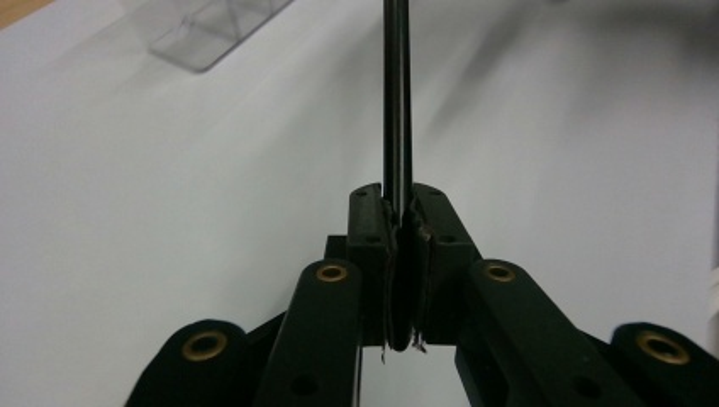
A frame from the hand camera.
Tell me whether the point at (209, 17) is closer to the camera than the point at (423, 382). No
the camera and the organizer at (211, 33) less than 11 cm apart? No
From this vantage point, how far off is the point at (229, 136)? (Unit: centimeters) About 23.2 cm
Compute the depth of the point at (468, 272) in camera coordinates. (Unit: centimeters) About 7.1 cm
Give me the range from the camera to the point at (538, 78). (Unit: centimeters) About 26.2 cm
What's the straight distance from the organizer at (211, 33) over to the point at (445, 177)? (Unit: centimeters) About 19.0 cm
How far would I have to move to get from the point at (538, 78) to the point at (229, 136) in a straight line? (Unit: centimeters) About 21.7 cm
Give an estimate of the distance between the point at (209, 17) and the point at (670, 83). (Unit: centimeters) About 32.7 cm
